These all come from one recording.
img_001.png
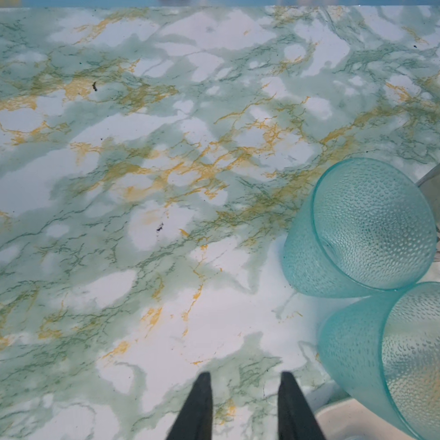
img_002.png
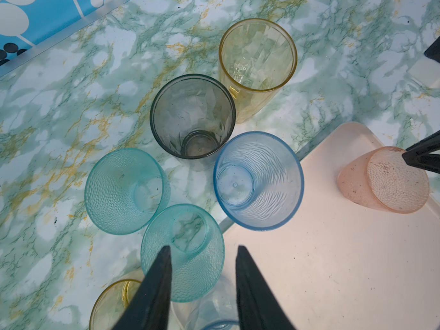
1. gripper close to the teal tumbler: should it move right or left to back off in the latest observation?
right
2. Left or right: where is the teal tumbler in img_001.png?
right
